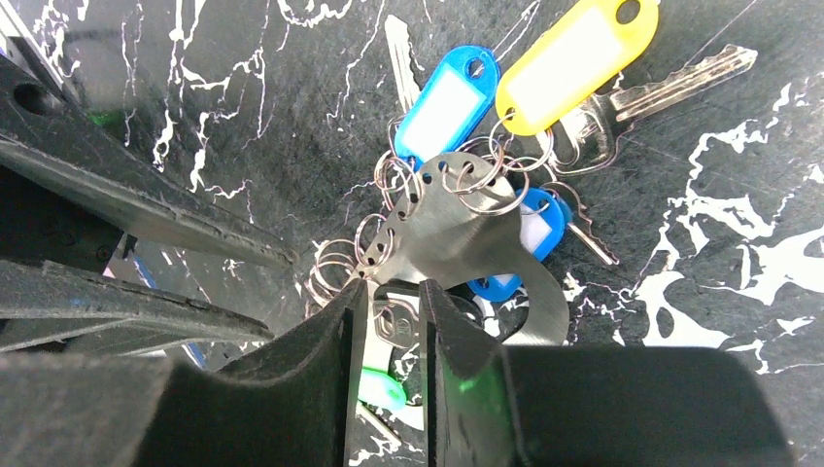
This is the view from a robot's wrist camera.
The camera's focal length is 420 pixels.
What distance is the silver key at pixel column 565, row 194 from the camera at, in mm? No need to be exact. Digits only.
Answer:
131
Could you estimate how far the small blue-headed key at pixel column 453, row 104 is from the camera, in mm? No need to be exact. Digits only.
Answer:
138
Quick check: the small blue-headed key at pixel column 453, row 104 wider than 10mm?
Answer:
yes
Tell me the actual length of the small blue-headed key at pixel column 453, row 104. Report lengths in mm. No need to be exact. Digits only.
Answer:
46
